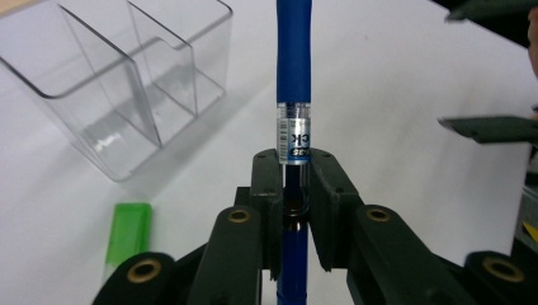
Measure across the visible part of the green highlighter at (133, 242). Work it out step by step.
True size: about 2.4 cm
Edge pixels: (109, 239), (147, 245)
Size in the image = sqrt((147 - 109)^2 + (245 - 239)^2) = 38 px
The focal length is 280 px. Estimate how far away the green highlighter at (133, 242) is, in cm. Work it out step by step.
Distance from the camera = focal length * true size / size in the image = 280 * 2.4 / 38 = 17.7 cm
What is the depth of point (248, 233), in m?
0.06
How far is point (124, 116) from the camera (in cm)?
16.4
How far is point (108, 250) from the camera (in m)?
0.17
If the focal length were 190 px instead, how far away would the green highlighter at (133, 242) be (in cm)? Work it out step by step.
Distance from the camera = focal length * true size / size in the image = 190 * 2.4 / 38 = 12.0 cm
